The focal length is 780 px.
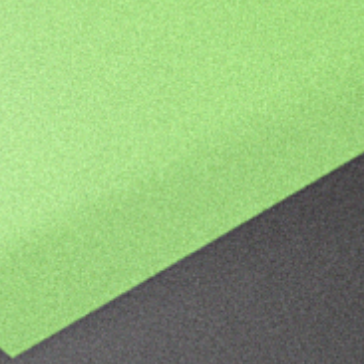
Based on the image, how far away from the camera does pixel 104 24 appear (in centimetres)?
28.3

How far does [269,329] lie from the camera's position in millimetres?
342

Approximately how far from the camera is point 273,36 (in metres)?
0.271

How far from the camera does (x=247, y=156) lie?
0.298 meters

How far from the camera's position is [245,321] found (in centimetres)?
34.3

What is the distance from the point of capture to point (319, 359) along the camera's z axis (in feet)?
1.134

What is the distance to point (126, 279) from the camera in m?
0.342

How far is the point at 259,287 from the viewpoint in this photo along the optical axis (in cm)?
33.1
